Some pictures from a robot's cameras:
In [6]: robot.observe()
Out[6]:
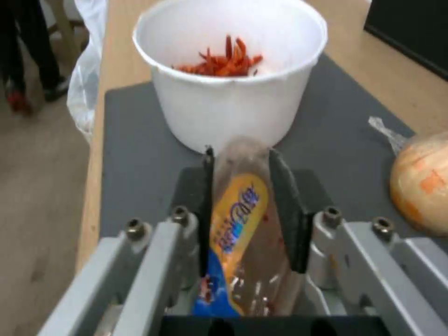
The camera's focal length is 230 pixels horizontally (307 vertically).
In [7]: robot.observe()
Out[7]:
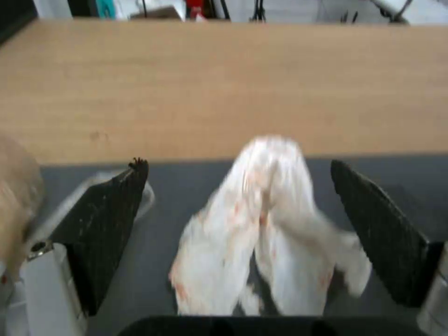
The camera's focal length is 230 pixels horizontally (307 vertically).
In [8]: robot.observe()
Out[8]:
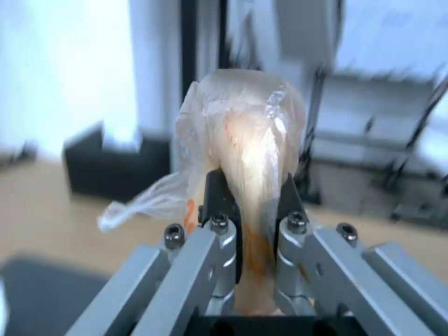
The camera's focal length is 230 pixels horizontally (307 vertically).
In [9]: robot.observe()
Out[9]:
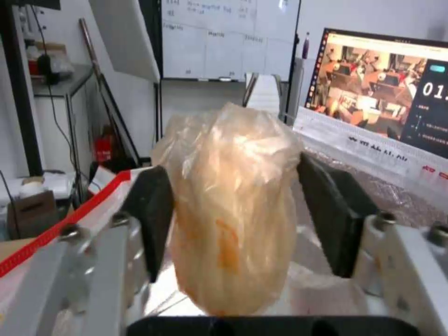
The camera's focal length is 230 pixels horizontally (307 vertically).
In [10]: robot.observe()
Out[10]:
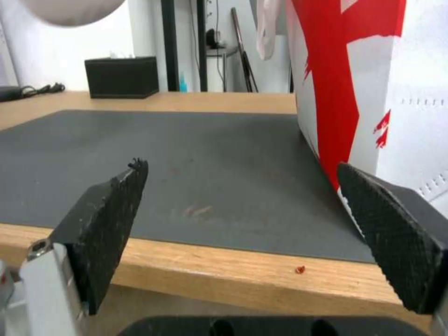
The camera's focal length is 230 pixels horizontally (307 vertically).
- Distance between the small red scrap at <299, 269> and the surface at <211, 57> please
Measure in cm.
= 177.3
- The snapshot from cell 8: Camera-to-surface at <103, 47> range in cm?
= 53.3
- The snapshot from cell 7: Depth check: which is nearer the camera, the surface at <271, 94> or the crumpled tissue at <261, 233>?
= crumpled tissue at <261, 233>
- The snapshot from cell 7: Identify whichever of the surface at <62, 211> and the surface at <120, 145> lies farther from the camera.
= surface at <120, 145>
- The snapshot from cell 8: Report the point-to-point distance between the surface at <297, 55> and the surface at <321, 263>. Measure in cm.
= 170.0
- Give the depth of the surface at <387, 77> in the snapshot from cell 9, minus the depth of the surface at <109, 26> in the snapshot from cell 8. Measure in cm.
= 46.7
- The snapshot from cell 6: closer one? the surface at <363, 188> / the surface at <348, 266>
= surface at <348, 266>
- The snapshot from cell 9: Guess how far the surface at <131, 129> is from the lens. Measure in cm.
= 272.9
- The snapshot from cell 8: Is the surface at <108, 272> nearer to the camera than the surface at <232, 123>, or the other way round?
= surface at <232, 123>
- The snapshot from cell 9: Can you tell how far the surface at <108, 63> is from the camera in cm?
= 243.1
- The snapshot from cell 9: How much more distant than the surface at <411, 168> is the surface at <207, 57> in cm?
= 235.3
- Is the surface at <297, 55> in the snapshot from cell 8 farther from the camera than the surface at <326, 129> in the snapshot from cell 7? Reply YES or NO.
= YES
